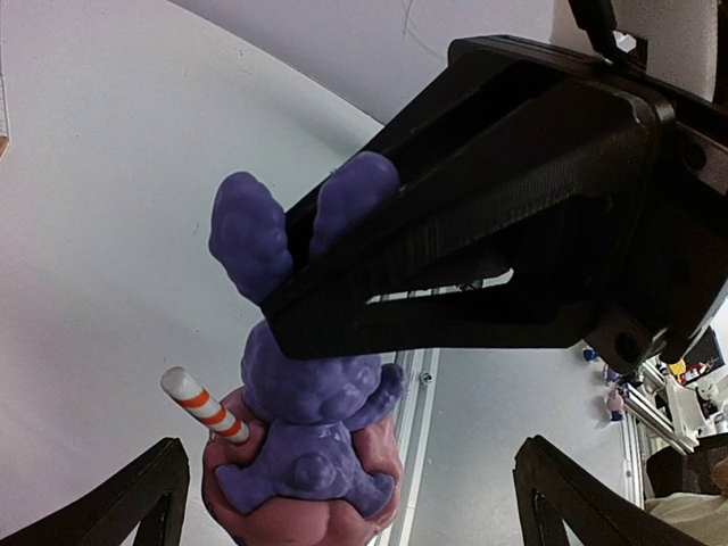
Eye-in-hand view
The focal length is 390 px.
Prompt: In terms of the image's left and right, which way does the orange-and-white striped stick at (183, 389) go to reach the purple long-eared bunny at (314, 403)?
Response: right

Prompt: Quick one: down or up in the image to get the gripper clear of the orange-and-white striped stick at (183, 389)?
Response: down

